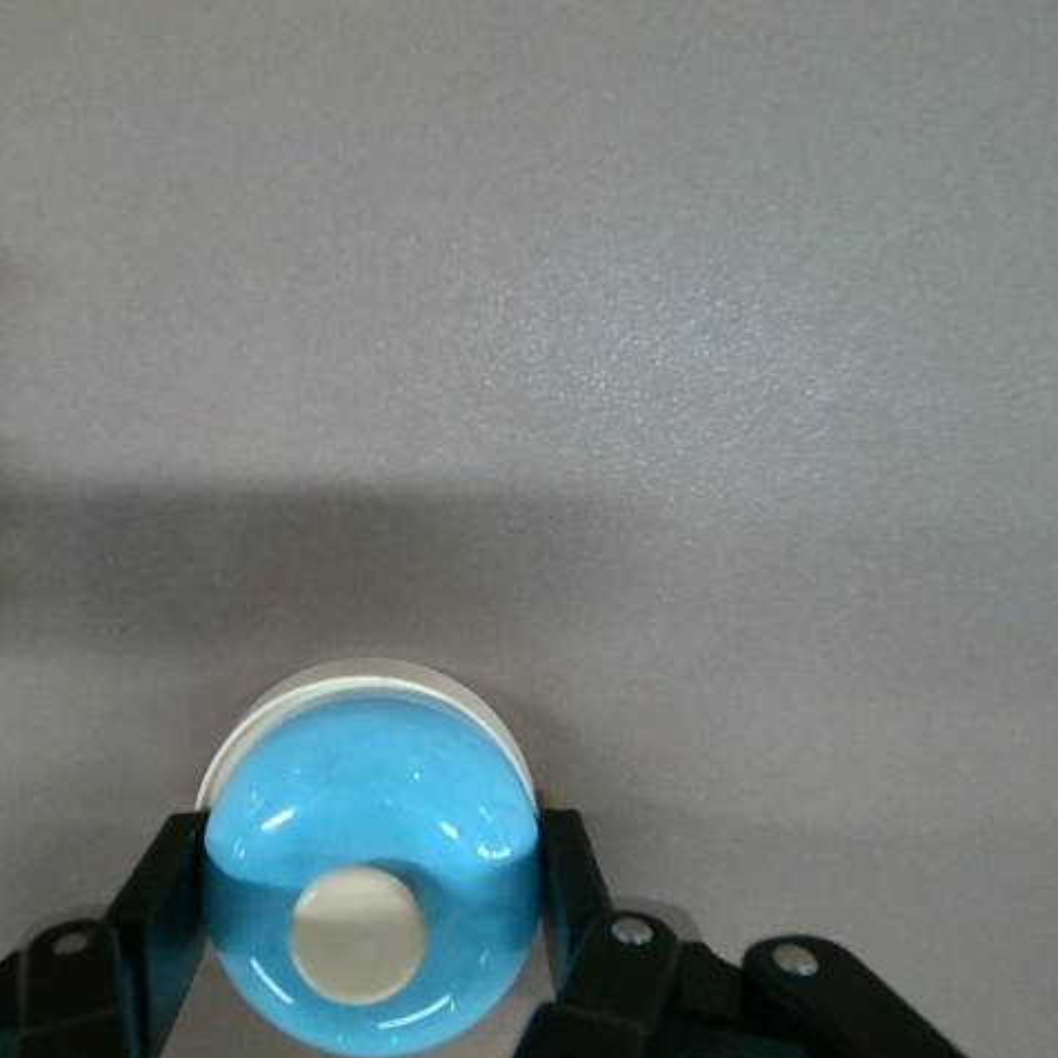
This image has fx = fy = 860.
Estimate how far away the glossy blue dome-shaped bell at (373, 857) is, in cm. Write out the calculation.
True size ≈ 5.2 cm
Opposite edges: (206, 865), (536, 850)
Size in pixels = √((536 - 206)² + (865 - 850)²) = 330 px
Depth = focal length × true size / size in pixels = 860 × 5.2 / 330 = 13.6 cm
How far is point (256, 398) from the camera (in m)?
0.16
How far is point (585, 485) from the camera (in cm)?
15.7
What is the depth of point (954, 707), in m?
0.16
